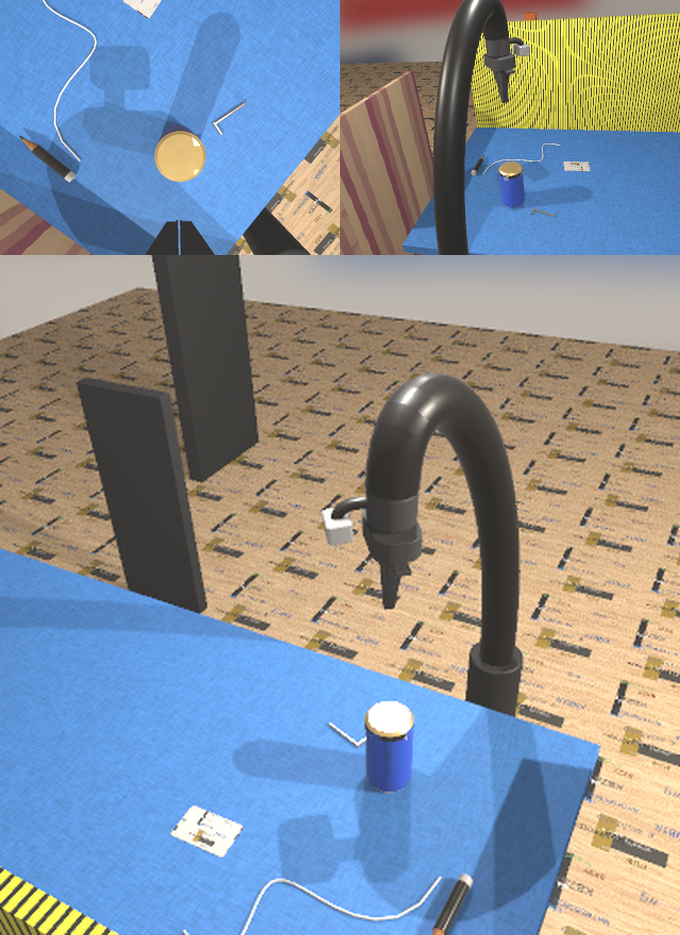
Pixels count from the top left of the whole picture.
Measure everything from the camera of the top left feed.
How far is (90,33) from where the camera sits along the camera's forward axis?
411mm

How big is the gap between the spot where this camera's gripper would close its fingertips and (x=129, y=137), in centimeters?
32.5

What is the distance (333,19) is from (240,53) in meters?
0.165

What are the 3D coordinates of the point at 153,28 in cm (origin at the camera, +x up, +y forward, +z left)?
(16.8, 41.2, 2.8)

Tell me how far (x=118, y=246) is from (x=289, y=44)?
0.468 metres

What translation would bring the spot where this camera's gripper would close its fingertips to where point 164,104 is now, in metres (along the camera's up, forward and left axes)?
(0.089, 0.310, 0.013)

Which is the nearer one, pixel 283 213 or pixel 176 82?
pixel 176 82

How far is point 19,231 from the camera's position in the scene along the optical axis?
2.306 ft

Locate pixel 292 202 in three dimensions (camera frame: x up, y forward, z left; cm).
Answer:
(-38.3, 123.6, -62.5)

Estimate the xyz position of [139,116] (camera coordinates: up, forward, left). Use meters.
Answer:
(0.019, 0.423, 0.053)

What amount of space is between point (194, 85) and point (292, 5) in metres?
0.211

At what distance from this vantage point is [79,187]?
1.421ft

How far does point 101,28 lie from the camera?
0.412 meters

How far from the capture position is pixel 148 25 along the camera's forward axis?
411 millimetres

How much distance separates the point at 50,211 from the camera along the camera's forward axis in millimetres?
437

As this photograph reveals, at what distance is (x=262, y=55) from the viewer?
16.27 inches

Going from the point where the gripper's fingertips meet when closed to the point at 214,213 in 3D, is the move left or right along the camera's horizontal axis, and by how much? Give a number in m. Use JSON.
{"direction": "right", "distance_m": 0.077}

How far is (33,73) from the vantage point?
1.374 feet

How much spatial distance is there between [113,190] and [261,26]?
384 mm

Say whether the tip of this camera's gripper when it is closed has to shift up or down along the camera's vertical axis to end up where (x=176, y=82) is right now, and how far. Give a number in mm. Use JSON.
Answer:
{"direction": "up", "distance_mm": 126}

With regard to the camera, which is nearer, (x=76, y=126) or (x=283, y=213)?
(x=76, y=126)

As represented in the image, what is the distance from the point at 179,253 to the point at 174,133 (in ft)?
0.858

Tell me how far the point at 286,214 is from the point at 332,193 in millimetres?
257

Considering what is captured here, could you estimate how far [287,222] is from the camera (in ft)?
4.081
